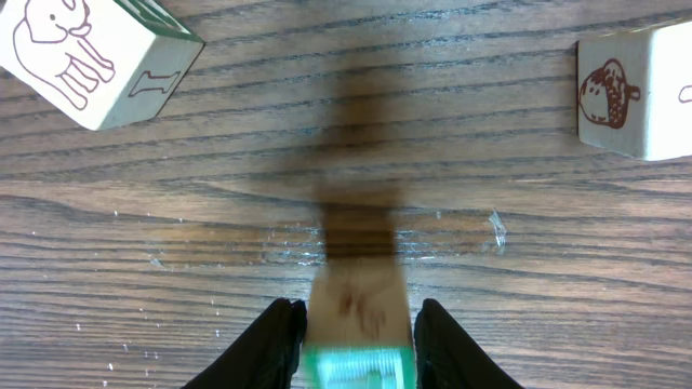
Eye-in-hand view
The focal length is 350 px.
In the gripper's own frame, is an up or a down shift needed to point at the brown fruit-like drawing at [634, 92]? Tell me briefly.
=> Move up.
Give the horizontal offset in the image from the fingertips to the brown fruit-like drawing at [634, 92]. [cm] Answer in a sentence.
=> The TCP must translate sideways to align with the brown fruit-like drawing at [634, 92], by 7.1 centimeters right.
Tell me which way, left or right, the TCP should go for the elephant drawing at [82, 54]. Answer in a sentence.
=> Relative to the gripper, the elephant drawing at [82, 54] is on the left.
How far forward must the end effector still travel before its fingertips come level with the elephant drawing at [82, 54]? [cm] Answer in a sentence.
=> Along where the gripper points, the separation between its tips and the elephant drawing at [82, 54] is 1.6 centimeters.
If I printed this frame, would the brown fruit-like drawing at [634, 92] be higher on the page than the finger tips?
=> Yes.
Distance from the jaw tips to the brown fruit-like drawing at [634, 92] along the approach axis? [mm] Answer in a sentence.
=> Along the tool axis, the brown fruit-like drawing at [634, 92] sits beyond the tool tip by 16 millimeters.
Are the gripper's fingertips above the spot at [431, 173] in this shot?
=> No.
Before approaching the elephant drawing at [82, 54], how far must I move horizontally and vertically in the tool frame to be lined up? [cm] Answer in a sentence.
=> It's 6.1 centimeters left and 6.6 centimeters up in the gripper's frame.
